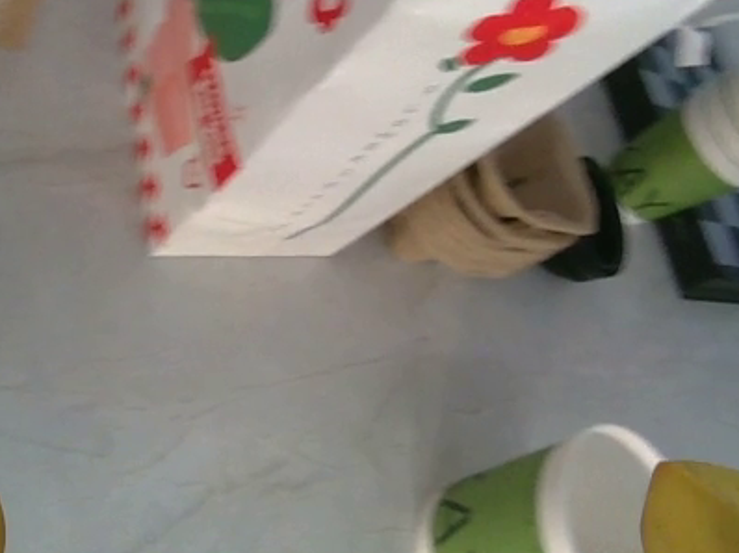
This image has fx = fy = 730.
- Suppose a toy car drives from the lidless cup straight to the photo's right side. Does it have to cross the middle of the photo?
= no
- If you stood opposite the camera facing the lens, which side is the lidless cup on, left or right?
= left
